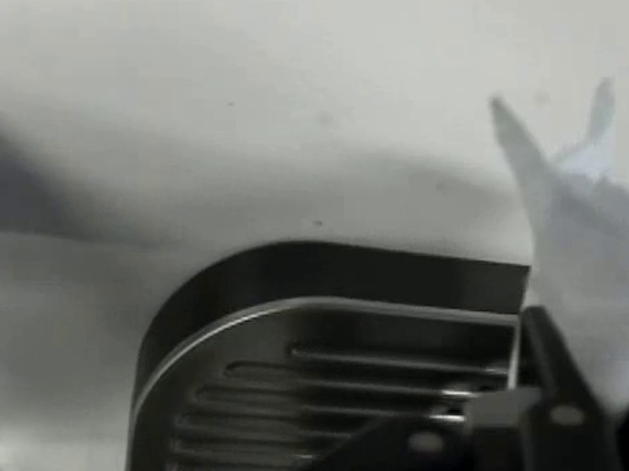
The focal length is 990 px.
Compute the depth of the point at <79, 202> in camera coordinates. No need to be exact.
32 cm

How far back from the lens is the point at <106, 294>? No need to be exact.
34 cm

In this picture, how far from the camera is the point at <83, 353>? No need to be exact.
35 cm

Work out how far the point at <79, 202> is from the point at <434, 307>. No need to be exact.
12 cm

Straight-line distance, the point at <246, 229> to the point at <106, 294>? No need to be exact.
5 cm

